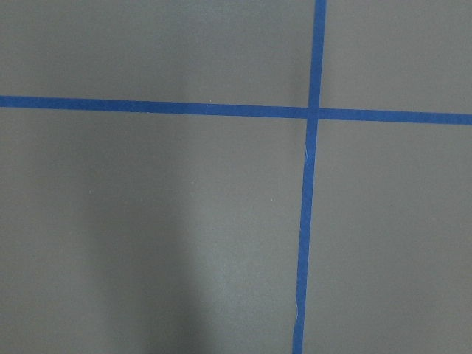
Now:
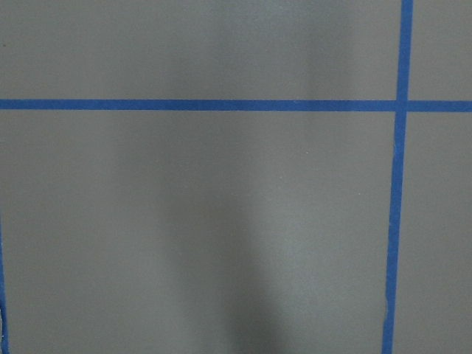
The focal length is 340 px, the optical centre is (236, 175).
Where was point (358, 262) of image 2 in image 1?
[270, 267]
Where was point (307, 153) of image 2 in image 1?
[220, 157]
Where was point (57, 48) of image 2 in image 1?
out of view
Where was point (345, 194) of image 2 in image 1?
[258, 199]
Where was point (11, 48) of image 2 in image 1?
out of view
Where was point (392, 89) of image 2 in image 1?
[305, 96]
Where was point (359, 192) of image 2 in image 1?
[272, 198]
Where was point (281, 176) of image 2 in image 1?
[194, 180]
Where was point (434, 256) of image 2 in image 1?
[342, 261]
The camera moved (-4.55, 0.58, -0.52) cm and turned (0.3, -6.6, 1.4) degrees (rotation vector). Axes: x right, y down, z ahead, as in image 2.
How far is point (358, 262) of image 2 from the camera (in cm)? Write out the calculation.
In image 1: (270, 267)
Lens distortion: small
Corrected for the turn = (270, 267) rotated by (-0.3, 6.6, -1.4) degrees = (313, 269)
Parallax in x = 313 − 358 = -45 px
Pixels from centre = 313 − 236 = 77 px
Depth = (focal length × move right − pixels from centre × move ahead) / parallax = (340 × (-4.55) − 77 × (-0.52)) / (-45) = (-1547 − (-40.04)) / (-45) = -1506.96 / (-45) = 33.5 cm
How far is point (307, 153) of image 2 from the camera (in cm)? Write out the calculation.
In image 1: (220, 157)
Lens distortion: small
Corrected for the turn = (220, 157) rotated by (-0.3, 6.6, -1.4) degrees = (259, 159)
Parallax in x = 259 − 307 = -48 px
Pixels from centre = 259 − 236 = 23 px
Depth = (focal length × move right − pixels from centre × move ahead) / parallax = (340 × (-4.55) − 23 × (-0.52)) / (-48) = (-1547 − (-11.96)) / (-48) = -1535.04 / (-48) = 32.0 cm
